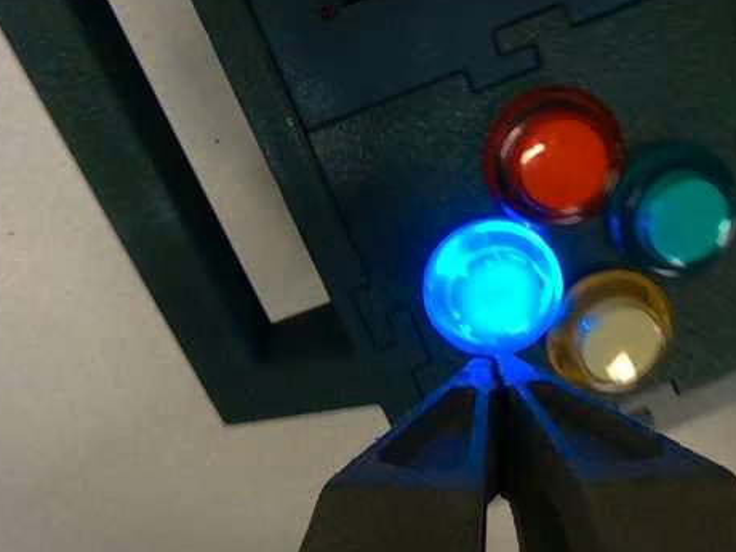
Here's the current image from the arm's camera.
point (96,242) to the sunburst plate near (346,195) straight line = Sunburst plate not found
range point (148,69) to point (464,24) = 12.4 centimetres
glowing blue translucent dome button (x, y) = (495,287)
